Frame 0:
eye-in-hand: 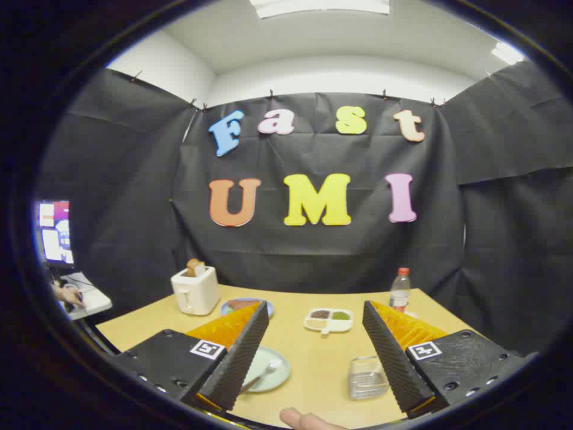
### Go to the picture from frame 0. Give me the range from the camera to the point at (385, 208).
Roughly 92.2 cm.

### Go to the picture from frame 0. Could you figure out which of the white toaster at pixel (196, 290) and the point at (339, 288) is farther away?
The point at (339, 288).

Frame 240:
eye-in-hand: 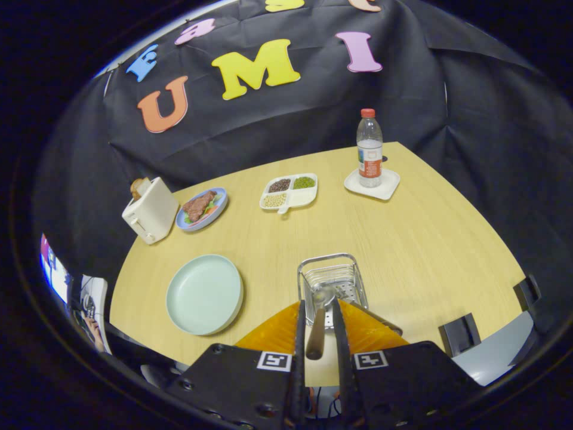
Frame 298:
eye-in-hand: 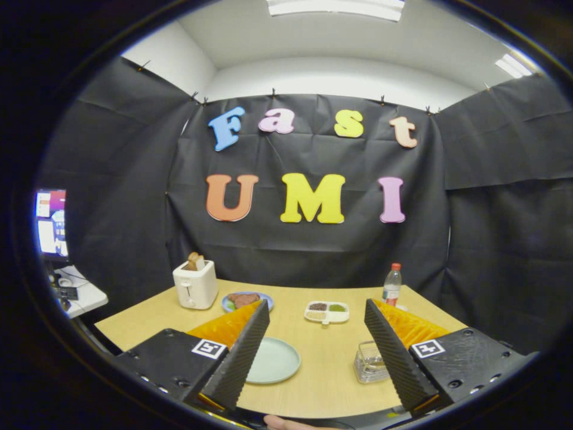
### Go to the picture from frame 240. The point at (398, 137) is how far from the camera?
Roughly 72.6 cm.

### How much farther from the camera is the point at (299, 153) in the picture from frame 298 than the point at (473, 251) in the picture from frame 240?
85.3 cm.

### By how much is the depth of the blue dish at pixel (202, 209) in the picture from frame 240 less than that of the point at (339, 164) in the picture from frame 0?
41.0 cm.

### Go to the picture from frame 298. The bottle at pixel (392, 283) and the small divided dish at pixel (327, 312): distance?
Roughly 25.5 cm.

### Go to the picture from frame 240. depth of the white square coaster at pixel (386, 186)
Roughly 43.0 cm.

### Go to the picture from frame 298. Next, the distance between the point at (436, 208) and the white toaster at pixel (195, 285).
Roughly 127.5 cm.

